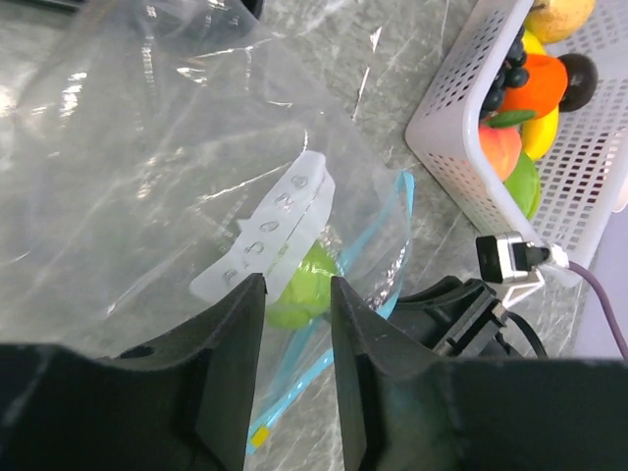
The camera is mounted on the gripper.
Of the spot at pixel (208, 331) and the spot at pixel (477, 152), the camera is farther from the spot at pixel (477, 152).
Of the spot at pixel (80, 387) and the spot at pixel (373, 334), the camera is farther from the spot at pixel (373, 334).
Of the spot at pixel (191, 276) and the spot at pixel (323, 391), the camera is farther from the spot at pixel (323, 391).
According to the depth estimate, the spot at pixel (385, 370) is 62mm from the camera.
